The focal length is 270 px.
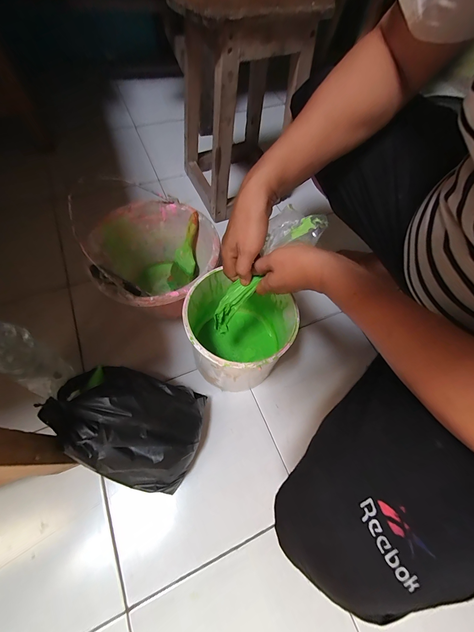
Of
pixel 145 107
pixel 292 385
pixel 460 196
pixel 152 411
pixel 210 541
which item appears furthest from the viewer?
pixel 145 107

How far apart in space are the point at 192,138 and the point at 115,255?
42.0cm

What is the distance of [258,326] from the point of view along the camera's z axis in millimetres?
594

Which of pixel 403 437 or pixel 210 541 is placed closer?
pixel 403 437

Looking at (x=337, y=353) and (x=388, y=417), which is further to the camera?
(x=337, y=353)

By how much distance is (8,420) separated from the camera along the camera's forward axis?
1.686ft

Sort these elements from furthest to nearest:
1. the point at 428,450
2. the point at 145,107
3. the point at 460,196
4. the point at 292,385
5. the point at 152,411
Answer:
the point at 145,107 > the point at 292,385 > the point at 152,411 > the point at 460,196 > the point at 428,450

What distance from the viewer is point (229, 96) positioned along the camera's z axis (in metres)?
0.510

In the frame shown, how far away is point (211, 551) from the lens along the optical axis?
42.5 centimetres

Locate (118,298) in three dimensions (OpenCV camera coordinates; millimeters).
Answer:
(-203, -30, 458)

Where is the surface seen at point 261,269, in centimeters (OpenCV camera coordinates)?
(3.2, -6.2, 35.9)

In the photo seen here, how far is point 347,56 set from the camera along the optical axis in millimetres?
316

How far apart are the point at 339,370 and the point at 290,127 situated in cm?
44.7

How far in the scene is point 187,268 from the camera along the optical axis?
23.78 inches

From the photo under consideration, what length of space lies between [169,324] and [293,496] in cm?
40.4

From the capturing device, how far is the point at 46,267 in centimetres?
112.5

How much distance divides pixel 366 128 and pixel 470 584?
1.550ft

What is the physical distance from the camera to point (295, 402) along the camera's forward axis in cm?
54.7

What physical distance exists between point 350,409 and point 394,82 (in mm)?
394

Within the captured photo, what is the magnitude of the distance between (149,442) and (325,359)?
14.74 inches

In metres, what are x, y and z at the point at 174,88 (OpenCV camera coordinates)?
(-0.243, -0.881, 1.041)

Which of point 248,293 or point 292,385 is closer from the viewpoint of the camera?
point 248,293

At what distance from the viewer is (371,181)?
420 mm
